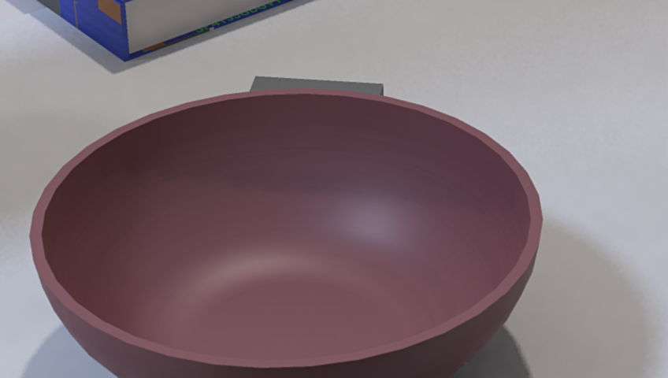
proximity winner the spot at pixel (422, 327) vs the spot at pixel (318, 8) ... The spot at pixel (422, 327)
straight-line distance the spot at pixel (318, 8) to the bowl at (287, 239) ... 5.9 inches
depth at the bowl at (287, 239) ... 25.8 inches
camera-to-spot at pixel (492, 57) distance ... 29.7 inches
